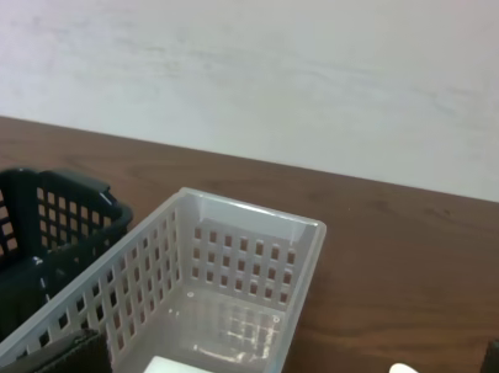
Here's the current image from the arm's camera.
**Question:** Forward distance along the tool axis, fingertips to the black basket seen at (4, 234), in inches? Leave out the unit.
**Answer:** 8.8

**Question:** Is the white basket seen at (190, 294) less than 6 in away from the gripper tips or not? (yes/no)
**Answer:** no

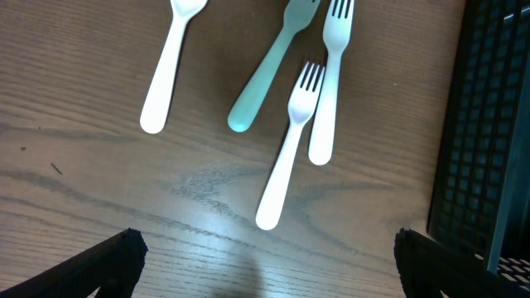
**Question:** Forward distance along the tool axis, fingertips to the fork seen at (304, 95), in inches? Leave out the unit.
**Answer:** 7.0

